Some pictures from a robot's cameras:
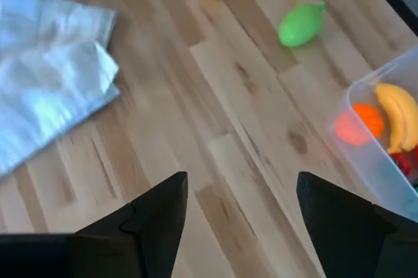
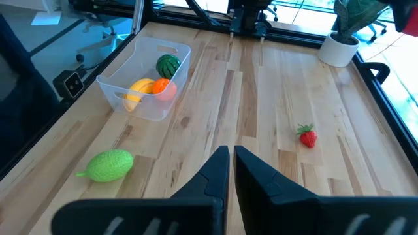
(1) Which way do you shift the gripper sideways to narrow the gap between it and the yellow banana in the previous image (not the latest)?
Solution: right
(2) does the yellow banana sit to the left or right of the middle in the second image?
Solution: left
